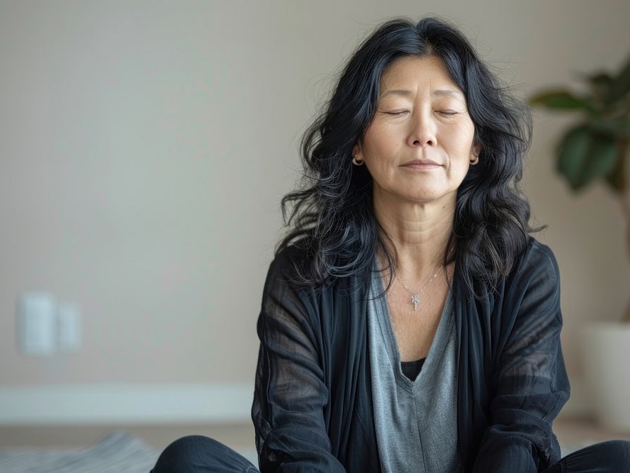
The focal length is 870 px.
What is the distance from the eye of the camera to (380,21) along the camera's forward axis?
3691mm

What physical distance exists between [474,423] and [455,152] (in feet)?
1.62

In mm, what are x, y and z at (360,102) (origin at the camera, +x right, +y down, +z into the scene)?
(84, -247, 1607)

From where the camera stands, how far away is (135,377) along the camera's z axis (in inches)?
147

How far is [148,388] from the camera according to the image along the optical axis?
12.2 ft

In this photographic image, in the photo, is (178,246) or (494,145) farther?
(178,246)

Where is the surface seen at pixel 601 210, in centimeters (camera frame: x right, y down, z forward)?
(119, -11, 361)

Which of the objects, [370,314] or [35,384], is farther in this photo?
[35,384]

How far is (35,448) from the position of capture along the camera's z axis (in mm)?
3043

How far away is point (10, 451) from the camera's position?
2.92 meters

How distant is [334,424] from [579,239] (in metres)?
2.28

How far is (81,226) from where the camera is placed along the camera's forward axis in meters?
3.75

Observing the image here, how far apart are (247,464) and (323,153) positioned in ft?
1.99

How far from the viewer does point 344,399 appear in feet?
5.27

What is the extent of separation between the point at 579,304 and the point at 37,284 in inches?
90.3

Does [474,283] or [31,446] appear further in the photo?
[31,446]

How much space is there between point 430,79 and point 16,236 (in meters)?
2.64

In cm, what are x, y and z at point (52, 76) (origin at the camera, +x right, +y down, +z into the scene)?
(-112, -68, 374)

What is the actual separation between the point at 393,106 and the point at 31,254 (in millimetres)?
2566

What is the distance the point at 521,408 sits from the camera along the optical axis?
1518mm

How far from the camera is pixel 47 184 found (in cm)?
374
